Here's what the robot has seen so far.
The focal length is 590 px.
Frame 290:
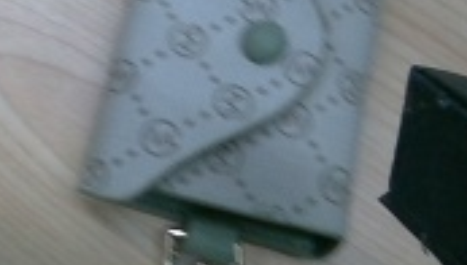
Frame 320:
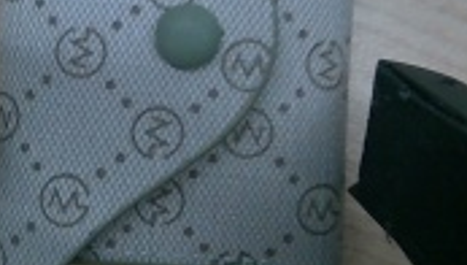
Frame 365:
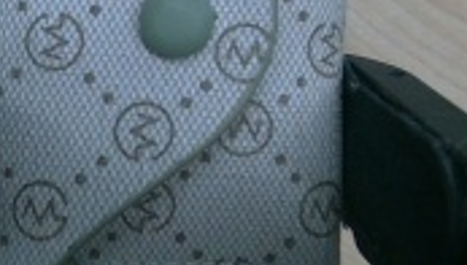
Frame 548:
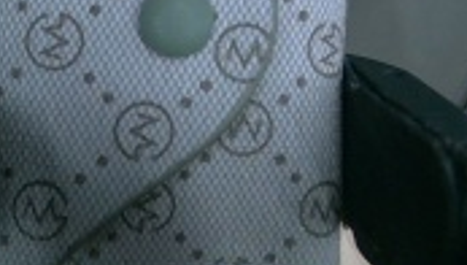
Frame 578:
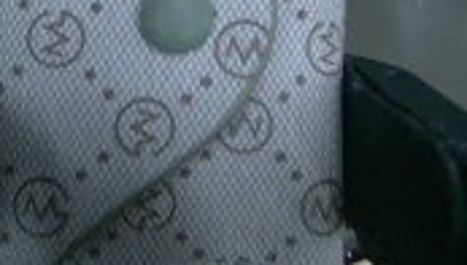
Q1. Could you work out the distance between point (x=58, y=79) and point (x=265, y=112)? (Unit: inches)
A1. Just about 1.2 in.

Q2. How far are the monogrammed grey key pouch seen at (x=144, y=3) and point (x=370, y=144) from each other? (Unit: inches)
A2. About 1.5 in, straight-line.

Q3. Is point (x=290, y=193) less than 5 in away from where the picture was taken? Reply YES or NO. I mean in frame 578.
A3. YES.

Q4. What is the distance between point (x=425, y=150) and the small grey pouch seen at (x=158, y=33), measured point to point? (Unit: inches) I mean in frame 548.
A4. That's roughly 1.5 in.

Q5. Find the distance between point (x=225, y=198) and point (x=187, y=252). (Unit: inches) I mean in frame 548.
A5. About 0.4 in, straight-line.

